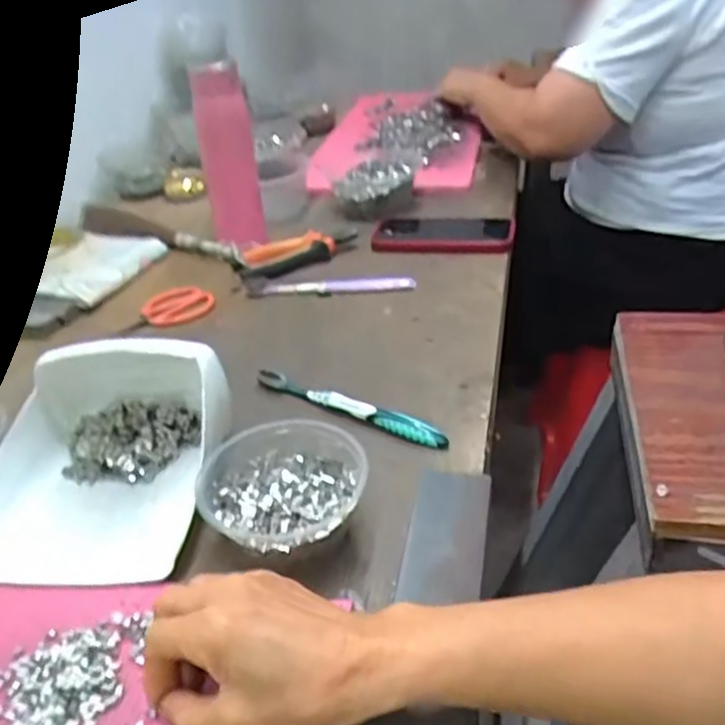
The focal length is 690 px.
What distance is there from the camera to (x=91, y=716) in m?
0.35

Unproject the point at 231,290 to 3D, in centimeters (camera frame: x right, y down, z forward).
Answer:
(-14.5, -8.0, 76.3)

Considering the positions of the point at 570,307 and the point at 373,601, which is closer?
the point at 373,601

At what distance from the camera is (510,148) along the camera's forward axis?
1.06 metres

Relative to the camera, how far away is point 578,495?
2.752ft

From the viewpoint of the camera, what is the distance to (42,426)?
541mm

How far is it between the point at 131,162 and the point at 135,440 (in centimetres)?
67.4

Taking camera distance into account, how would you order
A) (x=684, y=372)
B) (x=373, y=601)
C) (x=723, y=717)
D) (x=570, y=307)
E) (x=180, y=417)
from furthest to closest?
1. (x=570, y=307)
2. (x=684, y=372)
3. (x=180, y=417)
4. (x=373, y=601)
5. (x=723, y=717)

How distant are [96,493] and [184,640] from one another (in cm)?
22.2

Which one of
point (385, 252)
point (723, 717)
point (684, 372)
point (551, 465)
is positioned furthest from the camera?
point (551, 465)

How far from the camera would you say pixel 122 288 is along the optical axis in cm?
78.9

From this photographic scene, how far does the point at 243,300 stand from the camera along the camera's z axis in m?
0.75

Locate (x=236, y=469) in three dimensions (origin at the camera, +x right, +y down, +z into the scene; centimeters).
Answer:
(-8.5, 7.3, 46.9)

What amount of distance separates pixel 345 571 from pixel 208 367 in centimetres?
17.4

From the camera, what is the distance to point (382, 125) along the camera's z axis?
120.7 cm

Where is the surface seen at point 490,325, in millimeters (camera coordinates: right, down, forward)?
(124, -36, 671)

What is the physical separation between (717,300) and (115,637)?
1039mm

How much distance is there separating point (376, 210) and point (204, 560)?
0.60 meters

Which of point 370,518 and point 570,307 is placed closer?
point 370,518

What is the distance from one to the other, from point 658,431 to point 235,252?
492 mm

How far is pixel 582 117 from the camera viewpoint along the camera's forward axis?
100.8 cm

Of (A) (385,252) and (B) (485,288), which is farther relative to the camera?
(A) (385,252)

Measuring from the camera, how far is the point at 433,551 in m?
0.43
